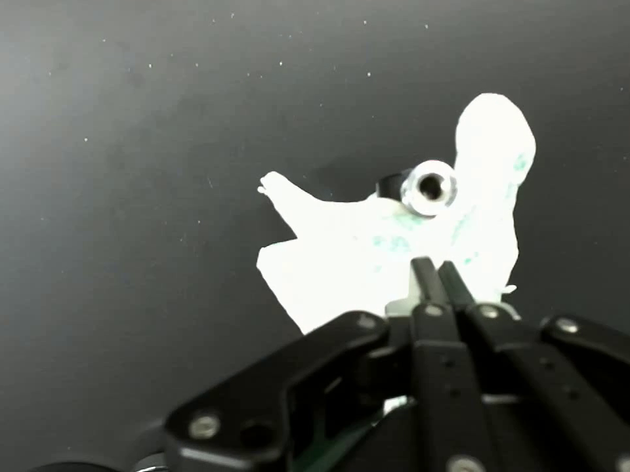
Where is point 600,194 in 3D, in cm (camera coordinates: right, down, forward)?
(20.3, -3.0, 32.9)

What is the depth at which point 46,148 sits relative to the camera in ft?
1.09

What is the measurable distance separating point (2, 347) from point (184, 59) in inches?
10.09

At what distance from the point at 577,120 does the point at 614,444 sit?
298 mm

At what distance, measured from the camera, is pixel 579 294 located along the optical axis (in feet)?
1.16

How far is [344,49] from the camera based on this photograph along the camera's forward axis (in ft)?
1.00

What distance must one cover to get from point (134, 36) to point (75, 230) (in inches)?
5.44

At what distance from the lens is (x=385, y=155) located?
12.78 inches

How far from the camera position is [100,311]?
1.206 ft

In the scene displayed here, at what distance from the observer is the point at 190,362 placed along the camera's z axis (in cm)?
37.9

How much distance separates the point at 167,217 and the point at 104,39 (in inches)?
4.65

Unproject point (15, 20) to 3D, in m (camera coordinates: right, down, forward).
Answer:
(-0.182, -0.132, 0.308)

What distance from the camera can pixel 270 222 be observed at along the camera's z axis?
342 millimetres

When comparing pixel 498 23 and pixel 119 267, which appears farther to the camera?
pixel 119 267

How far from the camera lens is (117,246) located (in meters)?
0.35

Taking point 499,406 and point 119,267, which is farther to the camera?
point 119,267

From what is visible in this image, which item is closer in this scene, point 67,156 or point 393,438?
point 393,438
